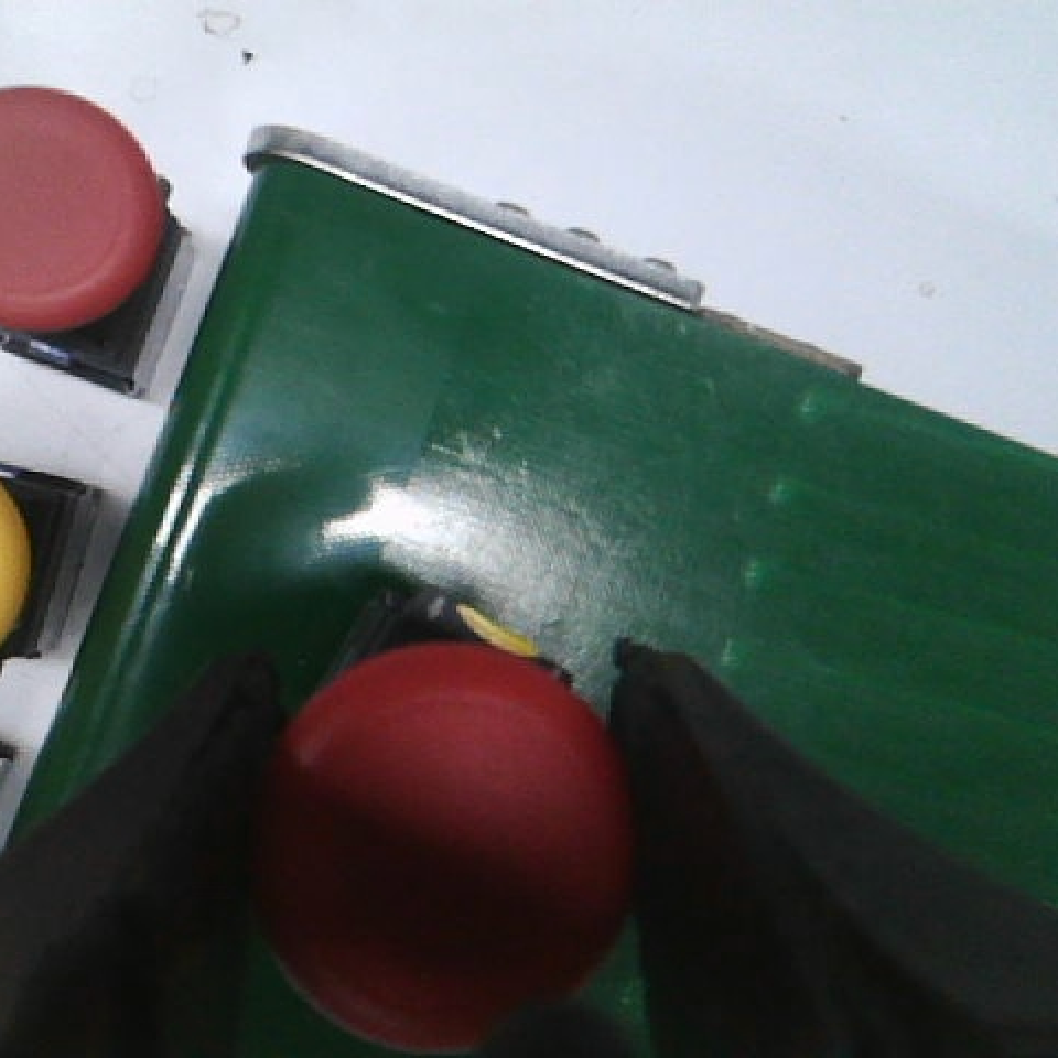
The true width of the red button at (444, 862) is 3.9 cm.
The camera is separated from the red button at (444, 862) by 10.6 cm.
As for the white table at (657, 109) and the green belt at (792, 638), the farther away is the white table.
